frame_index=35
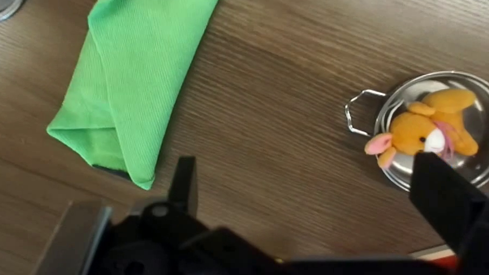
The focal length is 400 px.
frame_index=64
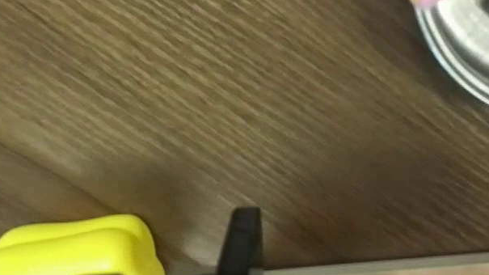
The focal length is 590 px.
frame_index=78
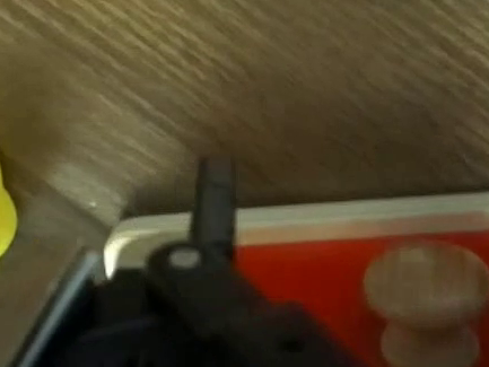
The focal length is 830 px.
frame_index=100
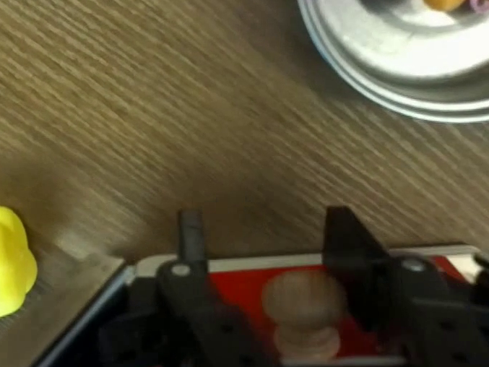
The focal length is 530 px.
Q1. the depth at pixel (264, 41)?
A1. 0.19 metres

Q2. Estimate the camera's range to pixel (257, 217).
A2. 0.21 metres

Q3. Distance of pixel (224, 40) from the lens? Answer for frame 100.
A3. 0.19 metres

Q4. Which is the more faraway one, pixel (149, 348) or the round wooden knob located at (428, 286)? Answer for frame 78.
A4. The round wooden knob located at (428, 286)

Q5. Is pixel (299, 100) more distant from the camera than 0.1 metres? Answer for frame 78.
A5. Yes

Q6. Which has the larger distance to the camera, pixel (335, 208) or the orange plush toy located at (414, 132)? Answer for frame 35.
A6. Pixel (335, 208)

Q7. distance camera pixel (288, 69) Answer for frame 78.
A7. 0.21 metres

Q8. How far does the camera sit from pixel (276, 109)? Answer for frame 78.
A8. 0.21 metres

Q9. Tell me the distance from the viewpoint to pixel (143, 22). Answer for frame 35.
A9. 0.33 metres

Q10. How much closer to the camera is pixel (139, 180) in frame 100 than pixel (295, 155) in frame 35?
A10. 0.15 metres

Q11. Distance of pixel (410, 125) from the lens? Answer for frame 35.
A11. 0.30 metres

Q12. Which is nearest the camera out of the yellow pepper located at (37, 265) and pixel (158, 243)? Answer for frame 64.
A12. The yellow pepper located at (37, 265)

